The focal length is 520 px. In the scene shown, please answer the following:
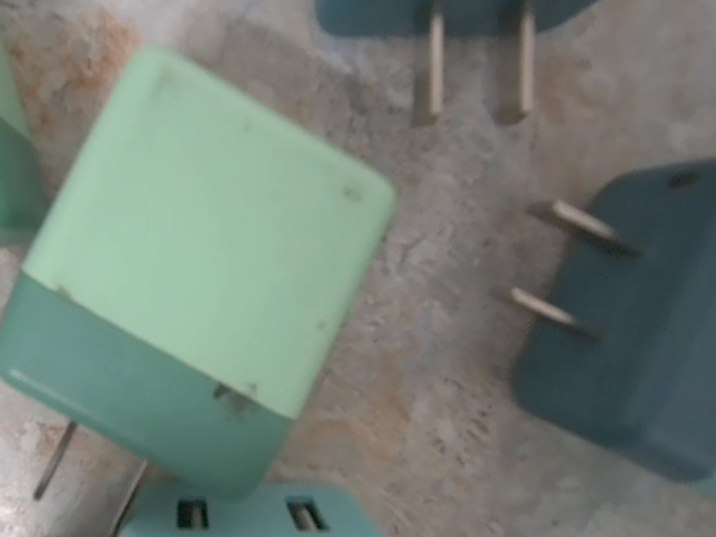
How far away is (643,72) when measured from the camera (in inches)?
4.41

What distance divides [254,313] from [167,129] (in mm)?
24

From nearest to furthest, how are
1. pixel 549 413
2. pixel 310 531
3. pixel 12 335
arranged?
pixel 12 335, pixel 310 531, pixel 549 413

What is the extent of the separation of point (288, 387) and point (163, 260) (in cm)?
2.2

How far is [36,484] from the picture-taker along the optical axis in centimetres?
7.9

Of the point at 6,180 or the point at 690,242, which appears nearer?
the point at 6,180

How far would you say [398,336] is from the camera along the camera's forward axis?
10.0 cm

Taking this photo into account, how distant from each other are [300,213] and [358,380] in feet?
0.13

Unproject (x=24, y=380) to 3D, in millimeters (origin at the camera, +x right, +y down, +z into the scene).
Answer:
(-42, 13, 57)

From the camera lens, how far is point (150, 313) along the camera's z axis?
61 millimetres

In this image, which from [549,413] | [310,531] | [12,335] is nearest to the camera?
[12,335]

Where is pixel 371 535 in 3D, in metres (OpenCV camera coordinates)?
(0.002, 0.038, 0.080)

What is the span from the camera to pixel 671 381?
0.08 metres

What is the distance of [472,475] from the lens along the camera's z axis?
105 mm

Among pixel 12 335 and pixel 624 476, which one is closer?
pixel 12 335

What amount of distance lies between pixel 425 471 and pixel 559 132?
0.200 ft

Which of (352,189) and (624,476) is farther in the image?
(624,476)

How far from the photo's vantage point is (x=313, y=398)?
9.5cm

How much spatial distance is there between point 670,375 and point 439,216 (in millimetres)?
38

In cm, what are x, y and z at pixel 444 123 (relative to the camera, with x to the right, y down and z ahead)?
(1.3, -2.3, 10.1)

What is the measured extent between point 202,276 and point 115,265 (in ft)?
0.04

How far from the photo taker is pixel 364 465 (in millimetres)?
99

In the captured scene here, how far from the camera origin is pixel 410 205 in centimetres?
10.0
